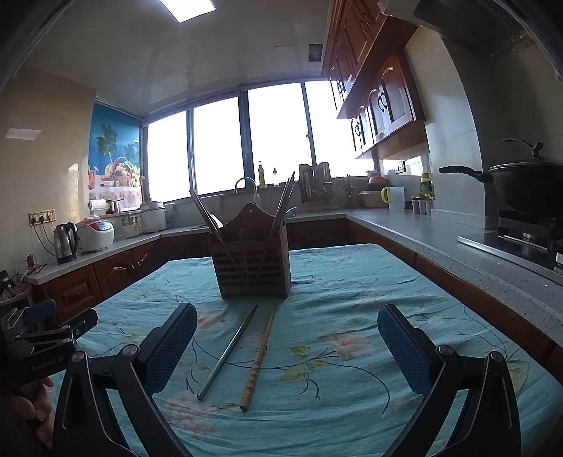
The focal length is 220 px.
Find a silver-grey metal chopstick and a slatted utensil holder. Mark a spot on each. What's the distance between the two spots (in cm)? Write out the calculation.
Silver-grey metal chopstick: pixel (220, 364), depth ≈ 22.3 cm
Slatted utensil holder: pixel (251, 265), depth ≈ 40.5 cm
Gap in the image plane ≈ 10.3 cm
Depth gap = 40.5 − 22.3 = 18.2 cm
Total distance = √(gap in the image plane² + depth gap²) = √(10.3² + 18.2²) = 20.9 cm
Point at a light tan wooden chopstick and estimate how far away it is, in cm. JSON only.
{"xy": [245, 402], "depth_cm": 16.3}
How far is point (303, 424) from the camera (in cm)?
13.5
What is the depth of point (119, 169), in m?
1.701
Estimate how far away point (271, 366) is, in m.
0.221
